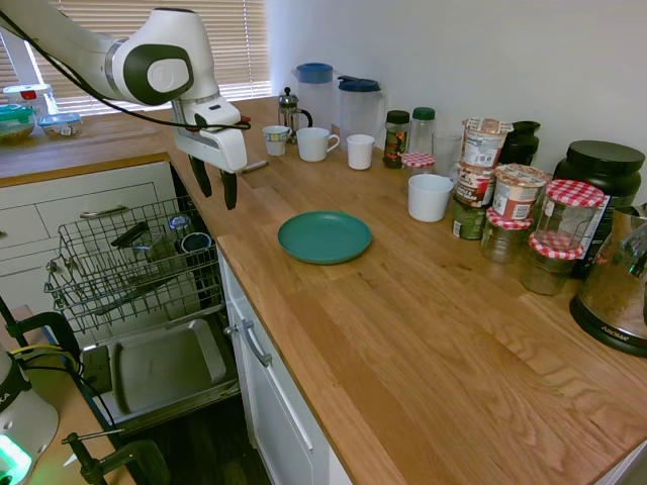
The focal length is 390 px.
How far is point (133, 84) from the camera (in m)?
0.561
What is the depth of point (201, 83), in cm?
65.2
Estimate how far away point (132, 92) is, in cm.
57.0
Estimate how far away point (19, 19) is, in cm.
51.1
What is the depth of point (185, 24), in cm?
60.0
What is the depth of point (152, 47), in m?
0.561
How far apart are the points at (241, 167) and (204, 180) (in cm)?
15.4
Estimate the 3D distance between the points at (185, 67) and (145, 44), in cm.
6.2
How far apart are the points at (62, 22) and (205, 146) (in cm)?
26.1
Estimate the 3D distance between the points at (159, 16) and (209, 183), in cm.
32.1
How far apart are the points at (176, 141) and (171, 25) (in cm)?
24.6
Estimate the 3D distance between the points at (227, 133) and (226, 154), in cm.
3.4
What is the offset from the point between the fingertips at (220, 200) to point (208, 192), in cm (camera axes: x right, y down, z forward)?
-3.1, -1.9, 1.9
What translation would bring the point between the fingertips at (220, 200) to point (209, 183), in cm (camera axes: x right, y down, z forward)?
-2.7, -3.8, 1.3
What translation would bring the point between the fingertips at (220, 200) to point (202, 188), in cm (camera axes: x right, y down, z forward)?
-4.0, -2.6, 0.7
